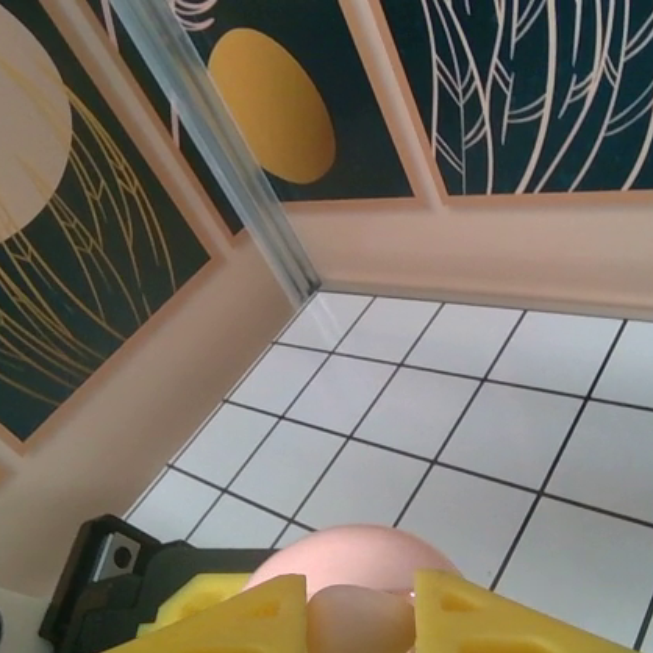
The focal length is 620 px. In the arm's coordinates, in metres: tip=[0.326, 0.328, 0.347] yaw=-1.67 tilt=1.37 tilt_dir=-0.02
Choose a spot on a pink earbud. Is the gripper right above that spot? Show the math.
Pink earbud: pixel (352, 614)
Where the gripper would land: (361, 609)
Error right in the picture ≈ 0.002 m
Error up in the picture ≈ -0.006 m
Picture right, in the arm's axes = (cos(yaw), sin(yaw)) = (cos(-1.67), sin(-1.67)) = (-0.099, -0.995)
Picture up, in the arm's axes = (-sin(yaw), cos(yaw)) = (0.995, -0.099)
Move = error right · picture right + error up · picture up = 0.002 · (-0.099, -0.995) + (-0.006) · (0.995, -0.099) = (-0.006, -0.001) m
Target = tip + move = (0.326, 0.328) + (-0.006, -0.001) = (0.320, 0.327) m
Length of the move = √((-0.006)² + (-0.001)²) = 0.006 m
Lined up (within 0.02 m)? 0.006 < 0.02, so yes
